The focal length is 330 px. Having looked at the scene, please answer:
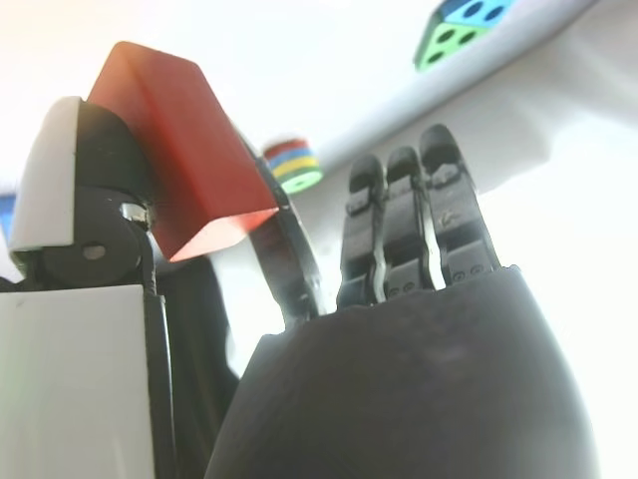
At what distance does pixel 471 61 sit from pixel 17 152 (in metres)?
0.31

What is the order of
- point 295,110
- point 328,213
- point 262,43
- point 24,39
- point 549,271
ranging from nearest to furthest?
1. point 24,39
2. point 262,43
3. point 295,110
4. point 549,271
5. point 328,213

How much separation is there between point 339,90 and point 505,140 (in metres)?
0.18

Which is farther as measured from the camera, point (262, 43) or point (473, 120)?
point (473, 120)

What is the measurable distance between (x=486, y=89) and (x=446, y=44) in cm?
13.8

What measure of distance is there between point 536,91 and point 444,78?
9.1cm

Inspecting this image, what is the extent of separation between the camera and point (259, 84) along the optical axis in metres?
0.19

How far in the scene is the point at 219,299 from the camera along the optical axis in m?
0.59

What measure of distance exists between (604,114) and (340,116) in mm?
215

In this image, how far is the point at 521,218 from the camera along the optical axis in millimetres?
323

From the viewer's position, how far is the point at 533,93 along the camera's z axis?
0.982ft

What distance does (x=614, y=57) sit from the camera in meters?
0.25

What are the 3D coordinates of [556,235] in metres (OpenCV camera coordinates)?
(0.203, -0.019, 0.308)

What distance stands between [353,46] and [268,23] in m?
0.06

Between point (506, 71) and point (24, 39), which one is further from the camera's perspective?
point (506, 71)

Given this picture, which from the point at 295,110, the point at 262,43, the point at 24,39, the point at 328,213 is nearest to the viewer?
the point at 24,39

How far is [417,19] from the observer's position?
185 millimetres

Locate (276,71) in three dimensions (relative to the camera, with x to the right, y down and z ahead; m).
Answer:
(-0.036, -0.102, 0.182)

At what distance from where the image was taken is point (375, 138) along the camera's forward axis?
14.55 inches

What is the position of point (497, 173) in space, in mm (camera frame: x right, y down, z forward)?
(155, -81, 326)

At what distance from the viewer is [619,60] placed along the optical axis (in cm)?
24.4

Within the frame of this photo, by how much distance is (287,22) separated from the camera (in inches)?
5.85

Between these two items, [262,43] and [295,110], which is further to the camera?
[295,110]
